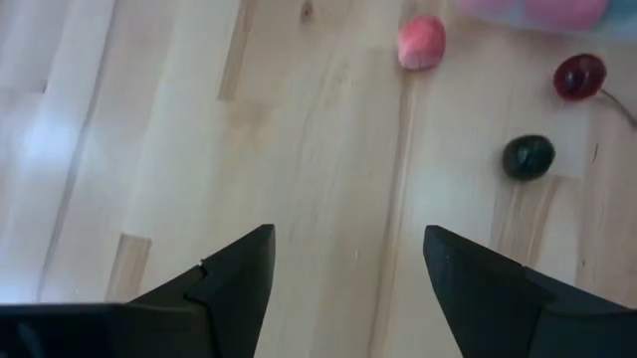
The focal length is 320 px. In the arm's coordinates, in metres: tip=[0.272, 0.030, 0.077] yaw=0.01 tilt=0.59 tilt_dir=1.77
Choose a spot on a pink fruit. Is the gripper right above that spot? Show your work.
Pink fruit: at (421, 42)
Where the gripper would land: (357, 246)
Offset right in the image ≈ 0.040 m
Offset up in the image ≈ 0.108 m
Image right, in the arm's axes = (cos(yaw), sin(yaw)) = (cos(0.01), sin(0.01)) = (1.000, 0.010)
Image up, in the arm's axes = (-sin(yaw), cos(yaw)) = (-0.010, 1.000)
Move = offset right × image right + offset up × image up = 0.040 × (1.000, 0.010) + 0.108 × (-0.010, 1.000) = (0.039, 0.108) m
Target = tip + move = (0.272, 0.030) + (0.039, 0.108) = (0.311, 0.138) m
Distance to move = √(0.039² + 0.108²) = 0.115 m
Lined up (within 0.02 m)? 0.115 ≥ 0.02, so no
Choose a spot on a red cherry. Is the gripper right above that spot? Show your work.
Red cherry: at (579, 76)
Where the gripper would land: (357, 246)
Offset right in the image ≈ 0.118 m
Offset up in the image ≈ 0.084 m
Image right, in the arm's axes = (cos(yaw), sin(yaw)) = (cos(0.01), sin(0.01)) = (1.000, 0.010)
Image up, in the arm's axes = (-sin(yaw), cos(yaw)) = (-0.010, 1.000)
Move = offset right × image right + offset up × image up = 0.118 × (1.000, 0.010) + 0.084 × (-0.010, 1.000) = (0.117, 0.085) m
Target = tip + move = (0.272, 0.030) + (0.117, 0.085) = (0.389, 0.115) m
Distance to move = √(0.117² + 0.085²) = 0.145 m
Lined up (within 0.02 m)? 0.145 ≥ 0.02, so no
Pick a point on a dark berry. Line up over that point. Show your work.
Dark berry: at (527, 157)
Where the gripper would land: (357, 246)
Offset right in the image ≈ 0.088 m
Offset up in the image ≈ 0.042 m
Image right, in the arm's axes = (cos(yaw), sin(yaw)) = (cos(0.01), sin(0.01)) = (1.000, 0.010)
Image up, in the arm's axes = (-sin(yaw), cos(yaw)) = (-0.010, 1.000)
Move = offset right × image right + offset up × image up = 0.088 × (1.000, 0.010) + 0.042 × (-0.010, 1.000) = (0.088, 0.043) m
Target = tip + move = (0.272, 0.030) + (0.088, 0.043) = (0.360, 0.073) m
Distance to move = √(0.088² + 0.043²) = 0.098 m
Lined up before moving (within 0.02 m)? 0.098 ≥ 0.02, so no
